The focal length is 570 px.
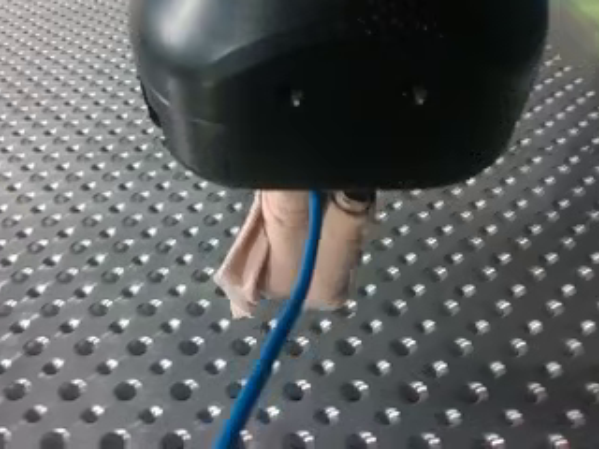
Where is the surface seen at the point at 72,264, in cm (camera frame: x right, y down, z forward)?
(-10.2, 1.8, 25.2)

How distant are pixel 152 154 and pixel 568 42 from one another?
0.328m

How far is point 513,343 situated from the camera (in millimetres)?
214

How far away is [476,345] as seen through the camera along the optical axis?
21.4cm

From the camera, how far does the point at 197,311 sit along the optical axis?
0.231 metres

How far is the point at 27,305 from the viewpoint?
0.758ft

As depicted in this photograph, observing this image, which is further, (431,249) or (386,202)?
(386,202)

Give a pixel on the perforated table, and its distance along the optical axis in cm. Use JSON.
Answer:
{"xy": [40, 309], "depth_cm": 23.0}

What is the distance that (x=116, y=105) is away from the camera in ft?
1.234

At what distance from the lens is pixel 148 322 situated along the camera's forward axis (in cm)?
22.4

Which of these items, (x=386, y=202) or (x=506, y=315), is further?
(x=386, y=202)

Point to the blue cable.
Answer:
(274, 345)

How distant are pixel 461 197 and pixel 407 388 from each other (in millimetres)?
124

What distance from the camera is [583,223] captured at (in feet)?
0.891

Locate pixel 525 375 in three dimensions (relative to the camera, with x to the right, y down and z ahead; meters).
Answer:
(0.079, 0.053, 0.203)

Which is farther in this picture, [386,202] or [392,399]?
[386,202]

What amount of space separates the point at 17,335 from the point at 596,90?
36.9 cm

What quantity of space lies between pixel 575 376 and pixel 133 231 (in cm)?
19.5

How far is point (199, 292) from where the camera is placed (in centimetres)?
23.7
